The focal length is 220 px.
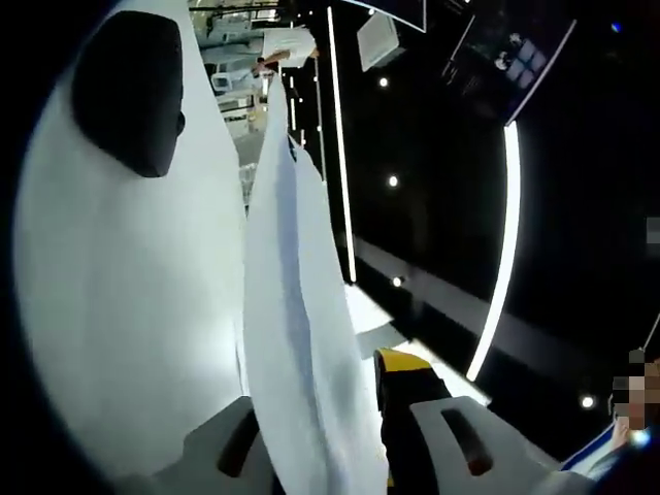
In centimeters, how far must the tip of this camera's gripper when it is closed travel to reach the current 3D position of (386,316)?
422.5

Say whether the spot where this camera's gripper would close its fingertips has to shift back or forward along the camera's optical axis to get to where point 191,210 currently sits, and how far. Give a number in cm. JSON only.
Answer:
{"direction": "forward", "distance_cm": 4.8}

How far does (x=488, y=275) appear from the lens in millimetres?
2048

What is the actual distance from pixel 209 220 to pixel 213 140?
174 millimetres

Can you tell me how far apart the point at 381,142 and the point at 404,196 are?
995 mm

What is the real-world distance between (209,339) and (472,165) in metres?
2.503

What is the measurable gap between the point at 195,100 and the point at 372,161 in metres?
3.670

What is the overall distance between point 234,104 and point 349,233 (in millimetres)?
3420

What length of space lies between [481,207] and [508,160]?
2.625 ft

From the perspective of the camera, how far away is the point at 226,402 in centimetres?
12.2

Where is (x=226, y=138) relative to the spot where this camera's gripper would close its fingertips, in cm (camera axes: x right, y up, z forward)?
(-33.0, 35.4, 35.2)

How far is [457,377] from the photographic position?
7.473 ft

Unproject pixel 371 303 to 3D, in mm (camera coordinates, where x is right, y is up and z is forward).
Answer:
(526, -1159, 4515)

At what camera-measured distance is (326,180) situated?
5344 millimetres

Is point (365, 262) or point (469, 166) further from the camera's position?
point (365, 262)

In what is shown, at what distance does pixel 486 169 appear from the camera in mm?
1799

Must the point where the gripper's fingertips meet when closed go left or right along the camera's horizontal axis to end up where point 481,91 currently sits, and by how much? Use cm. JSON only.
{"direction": "right", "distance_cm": 138.0}

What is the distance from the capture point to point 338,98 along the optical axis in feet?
11.794

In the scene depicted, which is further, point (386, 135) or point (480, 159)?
point (386, 135)

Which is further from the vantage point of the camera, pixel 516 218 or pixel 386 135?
pixel 386 135

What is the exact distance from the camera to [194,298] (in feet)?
0.466

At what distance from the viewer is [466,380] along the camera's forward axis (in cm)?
213.7

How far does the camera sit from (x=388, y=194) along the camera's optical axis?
341.6cm

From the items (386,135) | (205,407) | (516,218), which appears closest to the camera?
(205,407)

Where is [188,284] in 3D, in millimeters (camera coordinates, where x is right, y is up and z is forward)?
(-125, -27, 136)

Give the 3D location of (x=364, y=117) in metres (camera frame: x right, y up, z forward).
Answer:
(0.310, 2.337, 3.342)

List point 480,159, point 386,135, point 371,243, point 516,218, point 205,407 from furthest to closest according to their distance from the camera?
point 371,243 → point 386,135 → point 480,159 → point 516,218 → point 205,407
